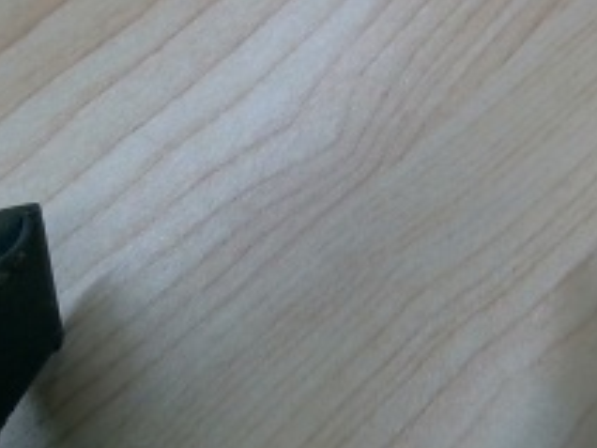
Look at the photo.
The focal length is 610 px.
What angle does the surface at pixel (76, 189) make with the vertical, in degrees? 90°
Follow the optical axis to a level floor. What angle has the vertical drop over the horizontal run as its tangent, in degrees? 66°
